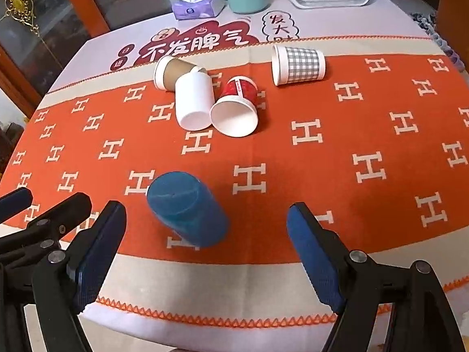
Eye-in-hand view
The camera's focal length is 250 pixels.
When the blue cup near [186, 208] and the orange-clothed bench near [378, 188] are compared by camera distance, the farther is the orange-clothed bench.
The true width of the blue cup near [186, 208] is 0.059m.
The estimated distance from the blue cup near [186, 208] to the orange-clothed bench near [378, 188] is 0.256m.
